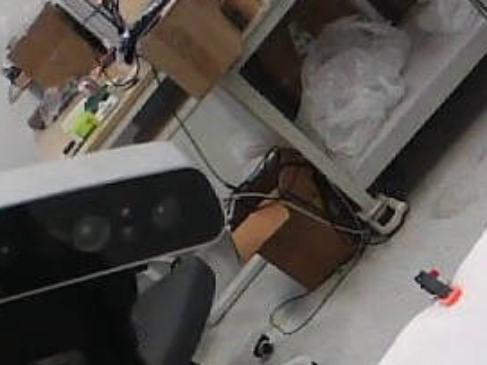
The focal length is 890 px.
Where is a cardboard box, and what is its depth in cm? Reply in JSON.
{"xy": [51, 54], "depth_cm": 315.2}
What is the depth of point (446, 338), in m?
0.676
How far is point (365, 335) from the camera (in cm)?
215.0
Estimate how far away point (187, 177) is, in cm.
17.9
